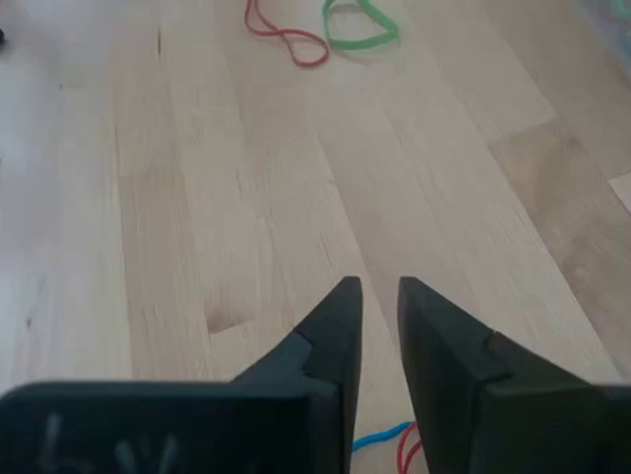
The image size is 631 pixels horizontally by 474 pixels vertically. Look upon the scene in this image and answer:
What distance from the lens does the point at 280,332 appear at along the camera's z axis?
22.9 centimetres

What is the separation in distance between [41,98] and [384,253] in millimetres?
316

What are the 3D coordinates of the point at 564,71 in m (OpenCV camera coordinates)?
(0.159, -0.105, 0.262)

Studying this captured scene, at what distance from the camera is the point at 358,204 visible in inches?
9.93

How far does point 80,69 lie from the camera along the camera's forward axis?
1.199 feet

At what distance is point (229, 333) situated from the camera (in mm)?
235

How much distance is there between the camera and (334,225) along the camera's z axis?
0.818 ft

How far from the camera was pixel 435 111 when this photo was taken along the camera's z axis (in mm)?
269

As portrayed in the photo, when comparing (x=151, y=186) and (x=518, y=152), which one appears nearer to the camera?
(x=518, y=152)

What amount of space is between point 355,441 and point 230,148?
7.76 inches

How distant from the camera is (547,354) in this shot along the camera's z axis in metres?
0.20

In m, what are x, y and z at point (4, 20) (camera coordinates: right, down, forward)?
(-0.300, -0.209, 0.424)

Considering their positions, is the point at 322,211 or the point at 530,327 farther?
the point at 322,211

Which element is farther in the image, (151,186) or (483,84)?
(151,186)

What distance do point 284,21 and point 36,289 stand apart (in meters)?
0.26

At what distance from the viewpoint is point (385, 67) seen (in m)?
0.29

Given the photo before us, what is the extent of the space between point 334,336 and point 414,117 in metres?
0.23
